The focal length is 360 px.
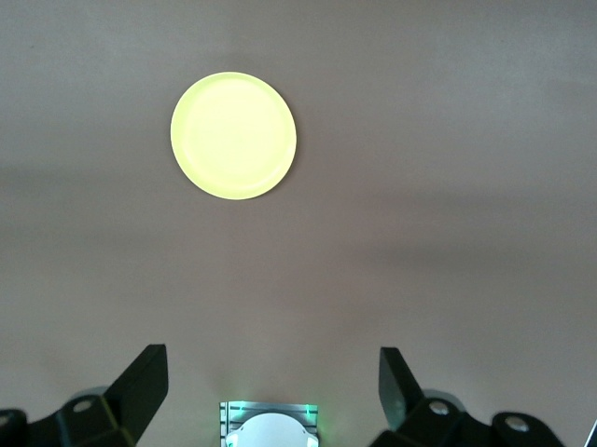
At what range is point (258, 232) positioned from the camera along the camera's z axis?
0.60m

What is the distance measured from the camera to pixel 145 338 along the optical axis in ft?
2.17

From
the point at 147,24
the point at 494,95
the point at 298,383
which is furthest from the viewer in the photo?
the point at 298,383

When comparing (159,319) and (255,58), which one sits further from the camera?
(159,319)

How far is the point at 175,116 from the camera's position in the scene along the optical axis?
0.53 meters

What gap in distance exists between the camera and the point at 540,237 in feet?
1.99

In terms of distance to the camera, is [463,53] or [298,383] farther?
[298,383]

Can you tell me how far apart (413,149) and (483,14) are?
20.4cm

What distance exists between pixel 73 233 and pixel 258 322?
349 mm

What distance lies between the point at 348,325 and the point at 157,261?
356 mm

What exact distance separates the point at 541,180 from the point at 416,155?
0.690ft

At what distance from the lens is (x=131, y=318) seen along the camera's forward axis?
25.55 inches

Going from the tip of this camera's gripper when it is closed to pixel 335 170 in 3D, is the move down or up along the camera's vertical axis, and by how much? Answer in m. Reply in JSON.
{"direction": "up", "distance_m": 0.145}

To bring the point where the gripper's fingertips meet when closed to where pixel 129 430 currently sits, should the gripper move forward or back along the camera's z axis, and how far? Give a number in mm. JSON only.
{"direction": "back", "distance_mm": 48}

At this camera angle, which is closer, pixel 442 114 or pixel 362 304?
pixel 442 114

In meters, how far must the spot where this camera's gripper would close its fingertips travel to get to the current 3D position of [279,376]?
0.58

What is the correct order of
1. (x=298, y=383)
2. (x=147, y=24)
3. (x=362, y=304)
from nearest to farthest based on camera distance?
1. (x=147, y=24)
2. (x=362, y=304)
3. (x=298, y=383)

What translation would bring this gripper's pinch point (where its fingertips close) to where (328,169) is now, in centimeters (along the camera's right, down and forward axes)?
(5.5, -14.6, 40.4)

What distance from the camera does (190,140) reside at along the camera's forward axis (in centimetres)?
54.8

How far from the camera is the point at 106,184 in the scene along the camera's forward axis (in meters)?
0.57

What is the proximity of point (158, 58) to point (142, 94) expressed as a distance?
0.188ft

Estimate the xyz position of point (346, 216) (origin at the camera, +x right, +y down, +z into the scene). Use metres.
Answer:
(0.075, -0.014, 0.592)

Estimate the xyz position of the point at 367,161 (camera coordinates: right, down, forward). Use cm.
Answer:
(10.5, -9.9, 56.4)

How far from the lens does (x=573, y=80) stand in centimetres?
52.8

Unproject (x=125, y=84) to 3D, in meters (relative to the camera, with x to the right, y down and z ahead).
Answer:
(-0.257, -0.207, 0.525)

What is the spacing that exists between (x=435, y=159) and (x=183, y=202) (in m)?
0.41

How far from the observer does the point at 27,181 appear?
1.864ft
